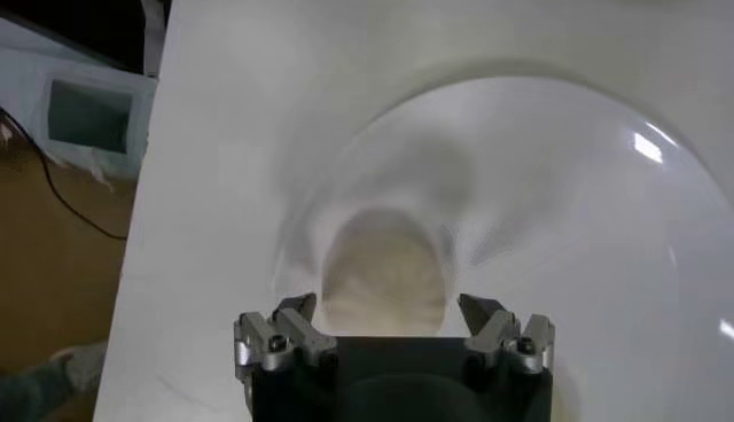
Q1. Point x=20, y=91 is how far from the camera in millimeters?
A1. 755 mm from the camera.

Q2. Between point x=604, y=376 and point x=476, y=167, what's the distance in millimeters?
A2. About 170 mm apart.

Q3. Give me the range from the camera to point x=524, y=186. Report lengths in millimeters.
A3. 257 mm, roughly.

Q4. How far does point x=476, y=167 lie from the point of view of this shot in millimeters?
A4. Depth: 255 mm.

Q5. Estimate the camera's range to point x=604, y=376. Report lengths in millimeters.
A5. About 258 mm.

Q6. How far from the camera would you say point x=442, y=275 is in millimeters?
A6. 259 mm.

